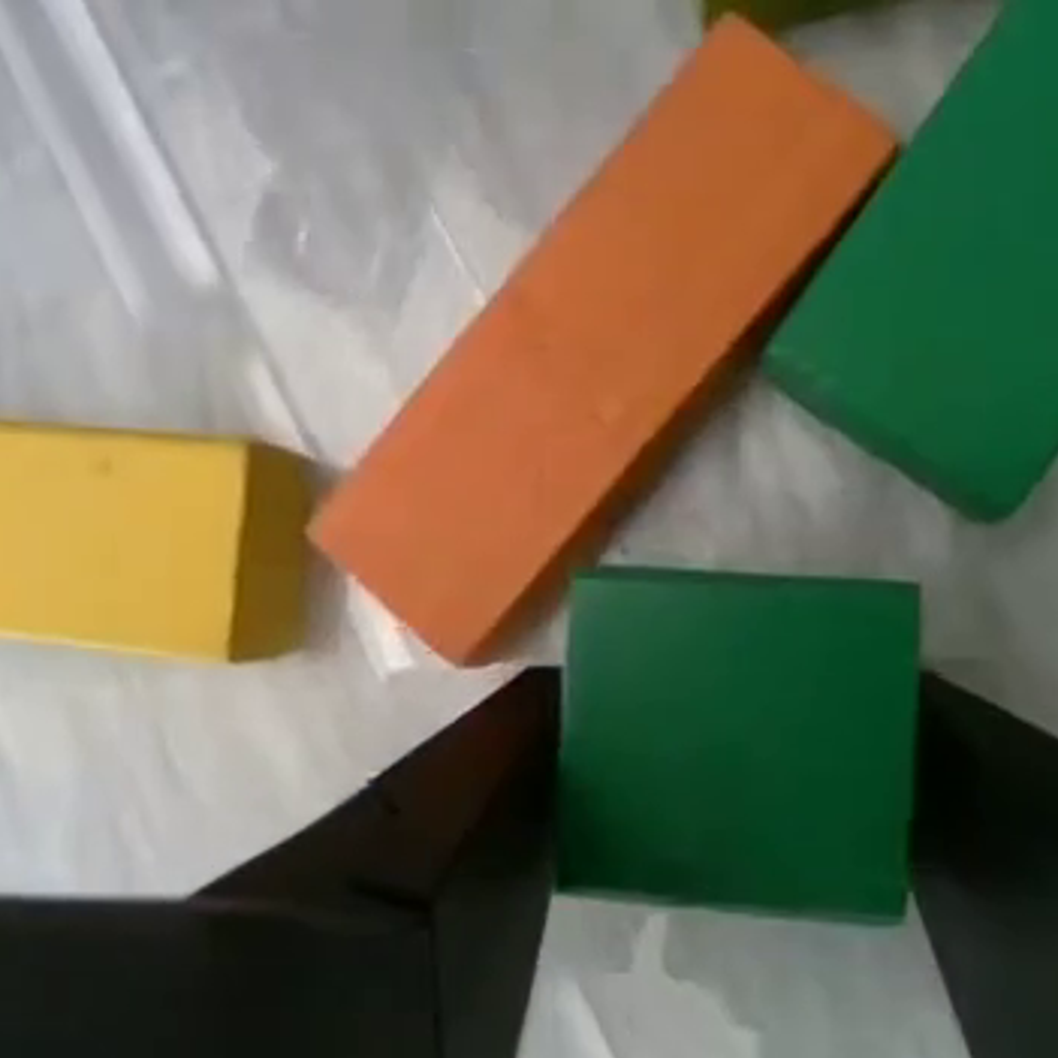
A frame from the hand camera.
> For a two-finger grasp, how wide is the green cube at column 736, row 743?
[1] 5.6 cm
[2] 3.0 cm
2
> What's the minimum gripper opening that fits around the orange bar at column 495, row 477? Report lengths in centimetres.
2.4 cm
